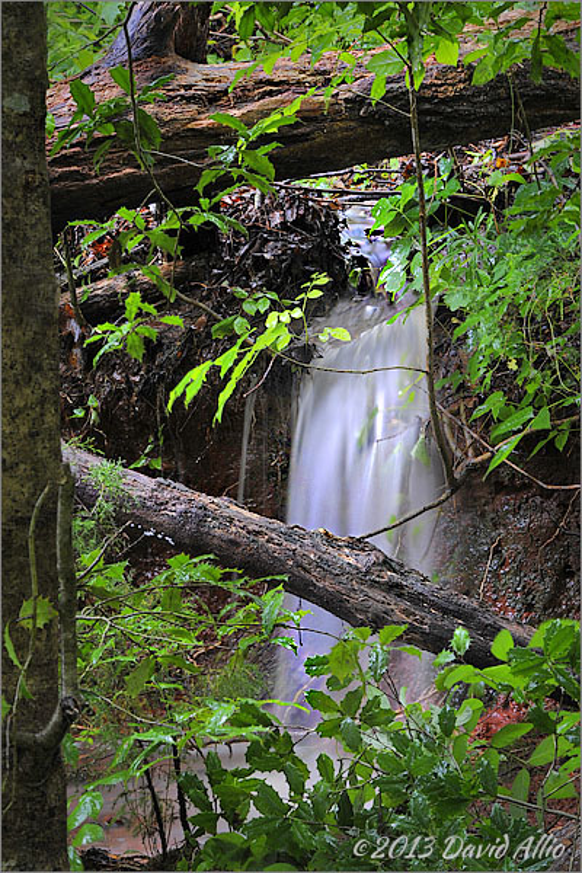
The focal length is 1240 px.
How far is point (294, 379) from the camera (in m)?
5.227
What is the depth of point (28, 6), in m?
2.897
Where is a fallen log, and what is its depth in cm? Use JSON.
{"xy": [304, 562], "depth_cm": 436.5}
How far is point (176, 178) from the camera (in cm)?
431.3
